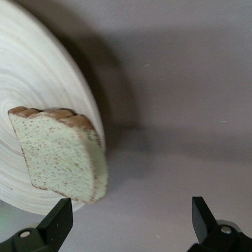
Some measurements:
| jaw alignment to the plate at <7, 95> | Left by 16.3 centimeters and up by 8.9 centimeters. |
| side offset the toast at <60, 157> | Left by 8.6 centimeters. |
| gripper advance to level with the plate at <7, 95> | 10.4 centimeters. |
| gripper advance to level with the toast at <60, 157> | 7.1 centimeters. |
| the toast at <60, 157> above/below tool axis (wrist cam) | Up by 1.6 centimeters. |
